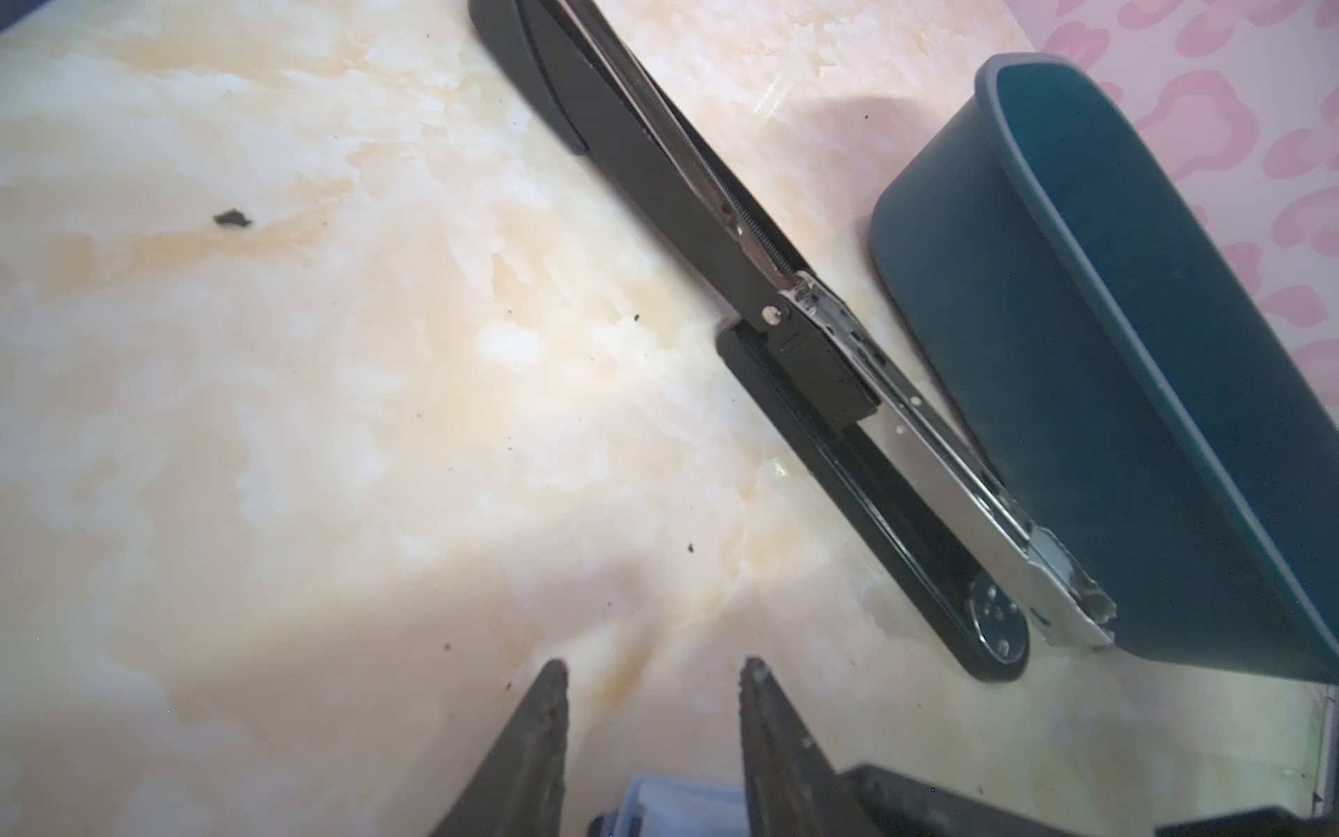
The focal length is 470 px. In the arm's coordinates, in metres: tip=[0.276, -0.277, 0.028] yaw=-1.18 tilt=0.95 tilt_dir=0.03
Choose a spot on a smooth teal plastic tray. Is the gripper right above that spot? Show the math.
Smooth teal plastic tray: at (1141, 411)
Spot straight below the gripper: (607, 679)
Offset right in the image ~ 0.163 m
Offset up in the image ~ 0.070 m
Image right, in the arm's axes = (cos(yaw), sin(yaw)) = (cos(-1.18), sin(-1.18)) = (0.381, -0.925)
Image up, in the arm's axes = (-sin(yaw), cos(yaw)) = (0.925, 0.381)
Move = offset right * image right + offset up * image up = 0.163 * (0.381, -0.925) + 0.070 * (0.925, 0.381) = (0.127, -0.124) m
Goal = tip + move = (0.276, -0.277) + (0.127, -0.124) = (0.403, -0.401) m
Length of the move = sqrt(0.127**2 + (-0.124)**2) = 0.177 m
Lined up (within 0.02 m)? 0.177 >= 0.02, so no
